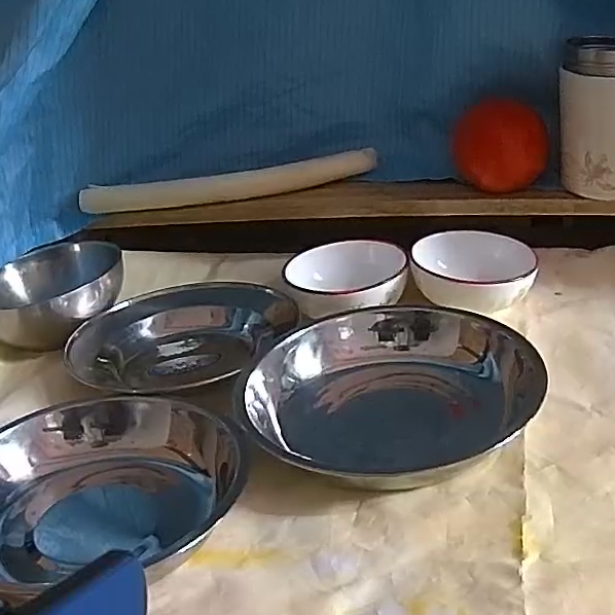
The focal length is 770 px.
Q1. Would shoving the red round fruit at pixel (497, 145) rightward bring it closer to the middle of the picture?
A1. no

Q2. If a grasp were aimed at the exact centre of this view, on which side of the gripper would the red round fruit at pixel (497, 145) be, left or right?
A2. right

